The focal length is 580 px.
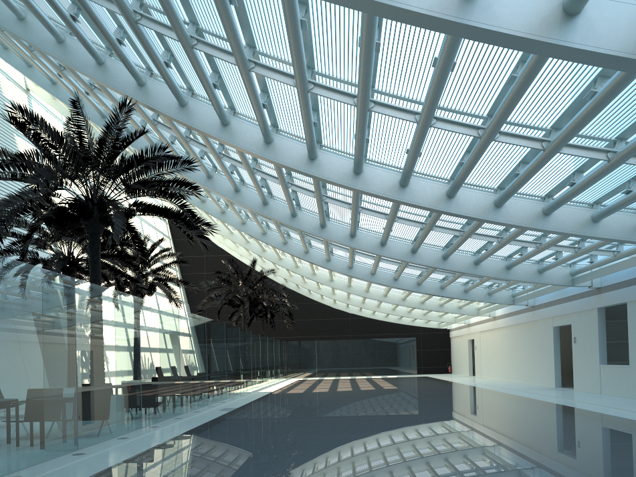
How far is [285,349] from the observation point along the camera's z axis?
4039cm

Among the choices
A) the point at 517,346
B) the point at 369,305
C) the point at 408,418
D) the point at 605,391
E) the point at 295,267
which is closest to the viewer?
the point at 408,418

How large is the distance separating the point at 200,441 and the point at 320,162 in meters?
5.95

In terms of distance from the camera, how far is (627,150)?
27.7 feet

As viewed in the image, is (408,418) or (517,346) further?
(517,346)

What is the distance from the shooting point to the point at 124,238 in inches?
747

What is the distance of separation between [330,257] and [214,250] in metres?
21.2

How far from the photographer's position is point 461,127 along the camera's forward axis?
30.0 feet

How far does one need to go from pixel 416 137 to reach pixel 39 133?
7.62m

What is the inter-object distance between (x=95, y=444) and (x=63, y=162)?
5689mm

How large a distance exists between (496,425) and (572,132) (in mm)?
5353

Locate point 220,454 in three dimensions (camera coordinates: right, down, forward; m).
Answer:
(-1.41, 3.07, 7.99)

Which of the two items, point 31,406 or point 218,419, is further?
point 218,419

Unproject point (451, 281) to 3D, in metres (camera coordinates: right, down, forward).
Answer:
(4.93, 1.60, 21.65)

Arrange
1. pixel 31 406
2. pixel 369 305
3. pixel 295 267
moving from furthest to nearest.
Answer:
1. pixel 369 305
2. pixel 295 267
3. pixel 31 406

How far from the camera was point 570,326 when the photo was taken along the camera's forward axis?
100ft

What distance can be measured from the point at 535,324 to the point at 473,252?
24.5 feet

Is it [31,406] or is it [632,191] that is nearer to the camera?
[31,406]

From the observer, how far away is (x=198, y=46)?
31.4 ft

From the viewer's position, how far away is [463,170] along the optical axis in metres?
10.4

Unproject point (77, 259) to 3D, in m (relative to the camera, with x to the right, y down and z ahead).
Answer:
(-7.47, 0.66, 18.37)

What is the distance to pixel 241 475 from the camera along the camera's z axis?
21.2ft

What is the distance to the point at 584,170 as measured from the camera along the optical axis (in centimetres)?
1036
